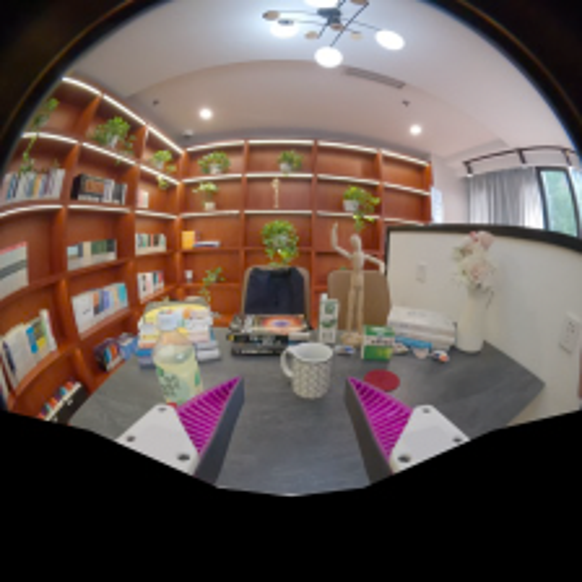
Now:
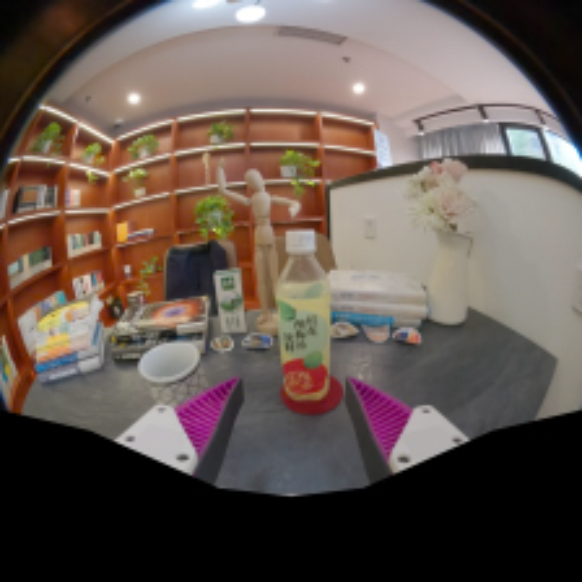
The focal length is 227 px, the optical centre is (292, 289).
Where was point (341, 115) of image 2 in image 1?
[399, 154]
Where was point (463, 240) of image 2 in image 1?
[485, 294]
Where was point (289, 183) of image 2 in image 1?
[351, 217]
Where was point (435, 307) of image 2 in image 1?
[460, 339]
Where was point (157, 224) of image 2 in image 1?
[224, 238]
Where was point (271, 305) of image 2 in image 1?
[353, 326]
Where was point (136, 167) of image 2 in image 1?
[206, 181]
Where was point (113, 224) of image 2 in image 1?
[179, 230]
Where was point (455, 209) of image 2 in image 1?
[480, 274]
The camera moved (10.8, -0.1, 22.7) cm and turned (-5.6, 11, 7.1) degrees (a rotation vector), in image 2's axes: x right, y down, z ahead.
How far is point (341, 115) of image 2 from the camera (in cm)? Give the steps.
In image 1: (399, 154)
Lens distortion: too large to triangulate
Depth by eye: about 203.3 cm
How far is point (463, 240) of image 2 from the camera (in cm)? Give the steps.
In image 1: (485, 294)
Lens distortion: too large to triangulate
Depth by eye: about 36.7 cm
